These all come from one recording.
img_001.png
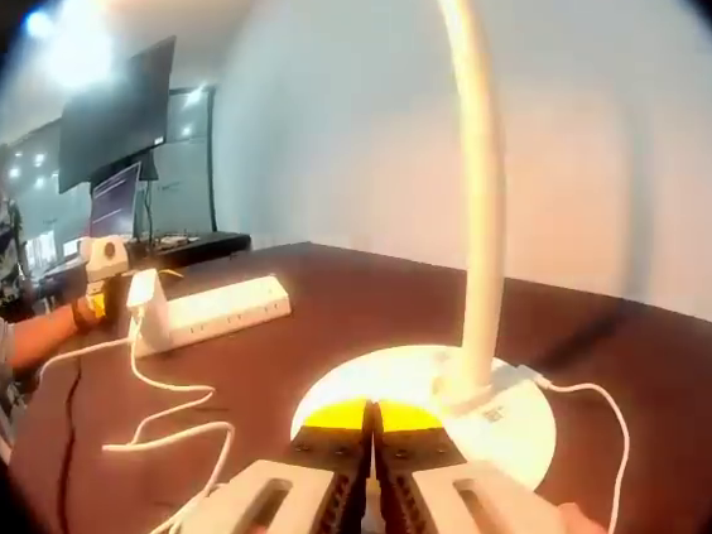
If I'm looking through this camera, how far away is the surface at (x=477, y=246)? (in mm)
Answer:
108 millimetres
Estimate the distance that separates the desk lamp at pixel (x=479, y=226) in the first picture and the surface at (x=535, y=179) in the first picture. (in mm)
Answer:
338 millimetres
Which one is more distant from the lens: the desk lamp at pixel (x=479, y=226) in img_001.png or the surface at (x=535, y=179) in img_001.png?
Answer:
the surface at (x=535, y=179) in img_001.png
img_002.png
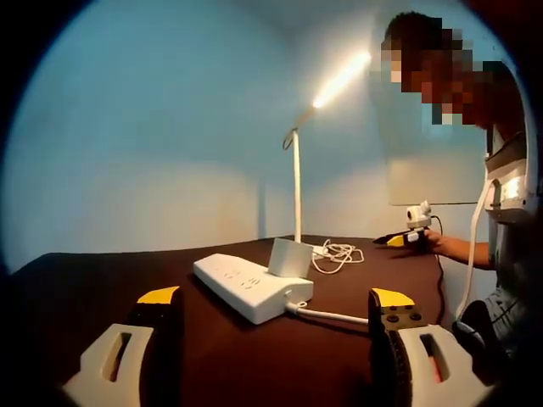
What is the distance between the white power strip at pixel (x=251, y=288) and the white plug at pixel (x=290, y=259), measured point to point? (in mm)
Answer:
69 millimetres
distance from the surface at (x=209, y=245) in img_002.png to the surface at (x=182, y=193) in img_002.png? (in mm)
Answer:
220 millimetres
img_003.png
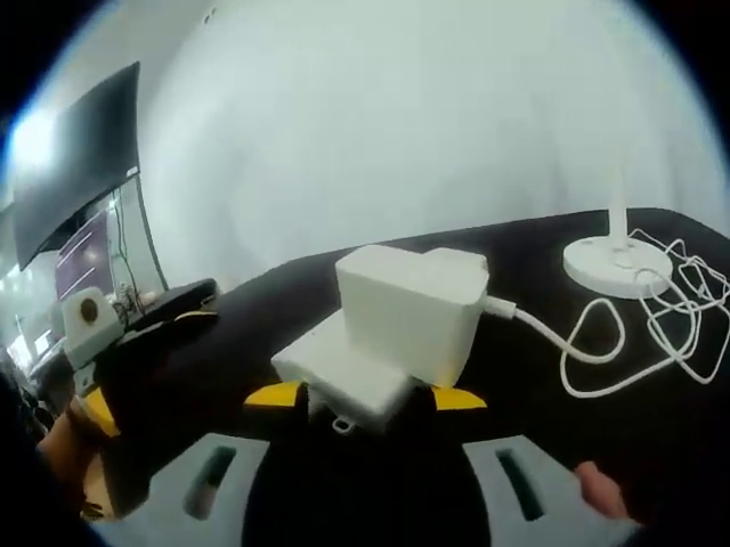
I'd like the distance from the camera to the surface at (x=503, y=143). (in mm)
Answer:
393 millimetres
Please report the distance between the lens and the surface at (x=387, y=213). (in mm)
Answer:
585 millimetres
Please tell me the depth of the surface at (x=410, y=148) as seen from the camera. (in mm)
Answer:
494 millimetres
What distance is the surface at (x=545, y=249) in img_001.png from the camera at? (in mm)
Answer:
339 millimetres
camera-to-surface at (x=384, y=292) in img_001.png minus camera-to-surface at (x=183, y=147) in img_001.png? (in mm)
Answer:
-1662 millimetres
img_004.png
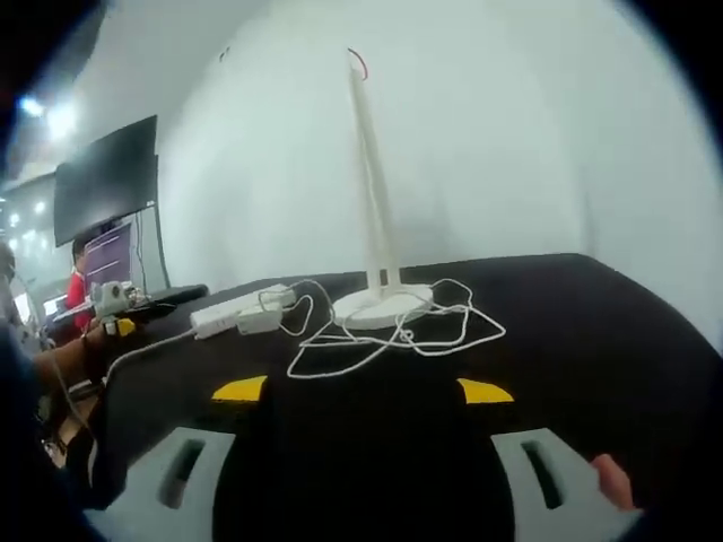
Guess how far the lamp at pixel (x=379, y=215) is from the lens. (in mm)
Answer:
319 millimetres
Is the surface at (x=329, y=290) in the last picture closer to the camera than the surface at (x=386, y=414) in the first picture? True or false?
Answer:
false
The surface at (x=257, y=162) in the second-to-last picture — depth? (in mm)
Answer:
709 millimetres
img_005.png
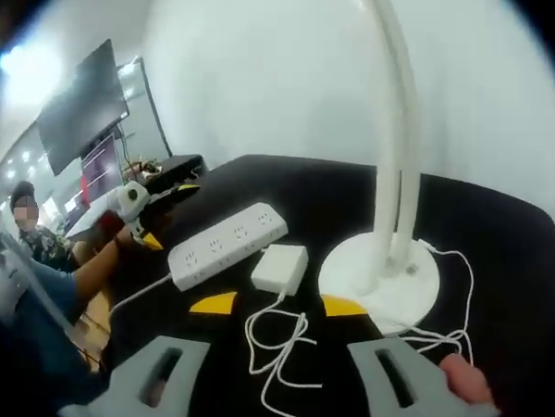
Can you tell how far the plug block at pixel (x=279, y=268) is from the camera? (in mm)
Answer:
225 millimetres
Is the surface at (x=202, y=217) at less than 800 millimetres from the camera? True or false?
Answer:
true
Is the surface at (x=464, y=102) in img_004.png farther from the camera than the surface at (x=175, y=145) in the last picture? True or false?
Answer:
false
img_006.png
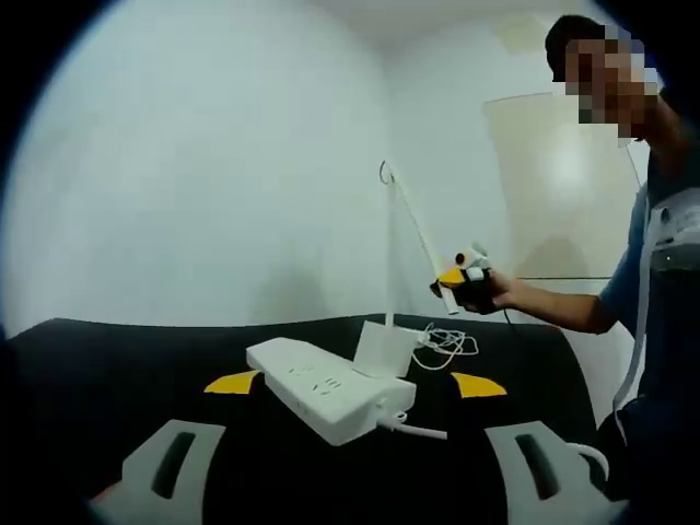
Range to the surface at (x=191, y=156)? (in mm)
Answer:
425 millimetres
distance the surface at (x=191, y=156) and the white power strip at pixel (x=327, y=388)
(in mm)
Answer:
602 millimetres
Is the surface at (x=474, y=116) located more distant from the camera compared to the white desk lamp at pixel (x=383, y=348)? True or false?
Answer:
true
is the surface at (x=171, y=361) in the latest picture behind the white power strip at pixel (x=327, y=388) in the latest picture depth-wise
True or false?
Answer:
true
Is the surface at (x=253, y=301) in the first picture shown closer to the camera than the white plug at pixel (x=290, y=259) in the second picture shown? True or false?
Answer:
false
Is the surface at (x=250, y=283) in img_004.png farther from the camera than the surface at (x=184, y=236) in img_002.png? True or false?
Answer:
true
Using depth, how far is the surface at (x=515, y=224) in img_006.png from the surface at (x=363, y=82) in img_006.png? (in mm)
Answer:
976 millimetres
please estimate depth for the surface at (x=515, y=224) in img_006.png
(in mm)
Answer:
622 millimetres
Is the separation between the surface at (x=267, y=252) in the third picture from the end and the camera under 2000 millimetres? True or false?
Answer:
true
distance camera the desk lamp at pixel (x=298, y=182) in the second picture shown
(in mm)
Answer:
544 millimetres
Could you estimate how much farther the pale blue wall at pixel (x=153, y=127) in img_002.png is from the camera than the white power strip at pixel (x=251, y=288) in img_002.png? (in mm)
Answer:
264 millimetres
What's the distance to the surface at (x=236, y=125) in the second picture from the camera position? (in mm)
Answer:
721 millimetres
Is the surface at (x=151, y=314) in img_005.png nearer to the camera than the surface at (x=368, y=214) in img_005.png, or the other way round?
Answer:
the surface at (x=151, y=314) in img_005.png
